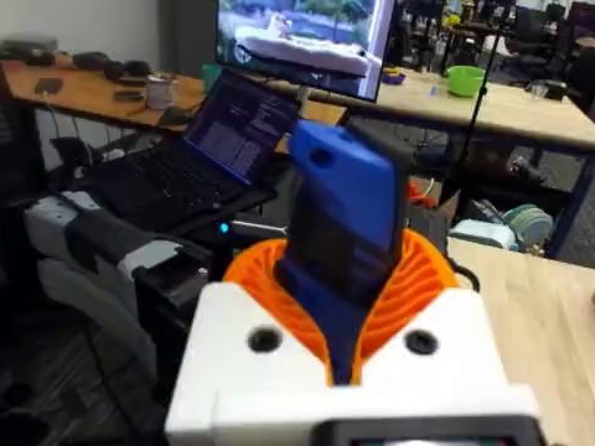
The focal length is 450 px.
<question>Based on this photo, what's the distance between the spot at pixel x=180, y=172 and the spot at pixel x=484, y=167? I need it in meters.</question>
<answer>1.674 m</answer>
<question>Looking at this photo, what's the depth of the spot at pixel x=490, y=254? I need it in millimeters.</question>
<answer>816 mm</answer>
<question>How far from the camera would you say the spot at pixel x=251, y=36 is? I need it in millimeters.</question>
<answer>1428 mm</answer>
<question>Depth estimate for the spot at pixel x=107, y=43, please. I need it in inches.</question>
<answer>92.1 in</answer>
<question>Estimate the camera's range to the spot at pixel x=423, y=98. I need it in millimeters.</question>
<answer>1973 mm</answer>
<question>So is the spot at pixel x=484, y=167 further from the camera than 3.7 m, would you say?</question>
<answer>no</answer>
